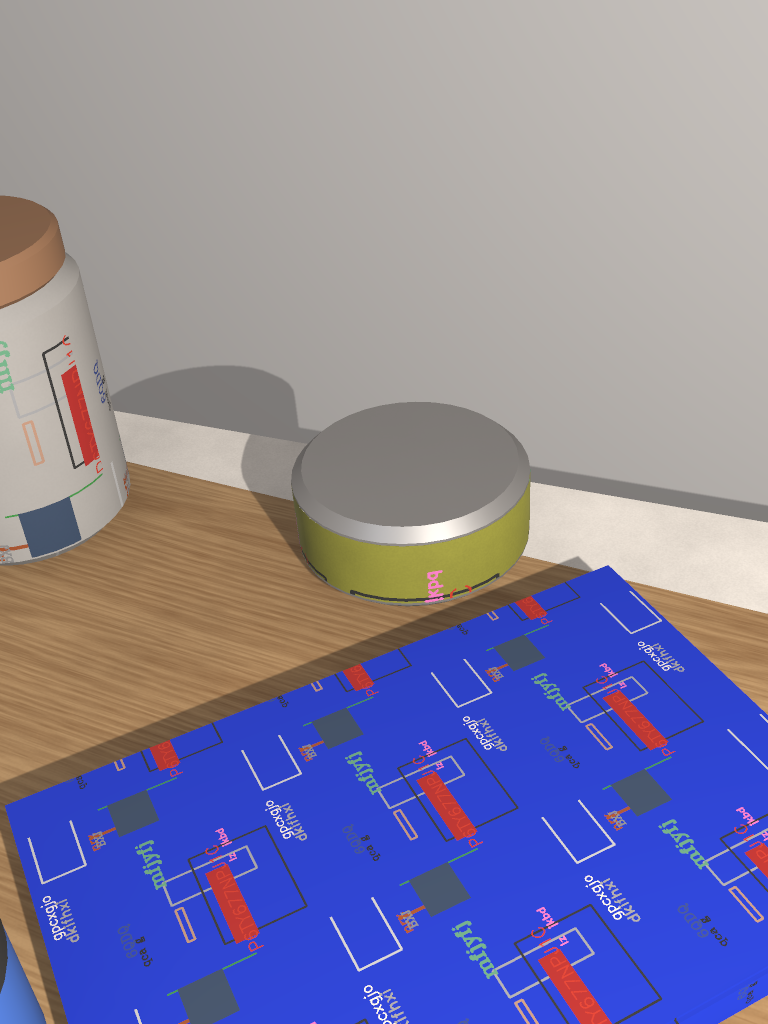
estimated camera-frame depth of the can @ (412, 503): 39 centimeters.
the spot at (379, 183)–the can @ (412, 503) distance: 37 centimeters.
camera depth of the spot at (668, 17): 59 centimeters.
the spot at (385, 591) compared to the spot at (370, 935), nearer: The spot at (370, 935).
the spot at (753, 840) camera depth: 30 centimeters.
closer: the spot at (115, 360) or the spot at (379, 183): The spot at (379, 183).
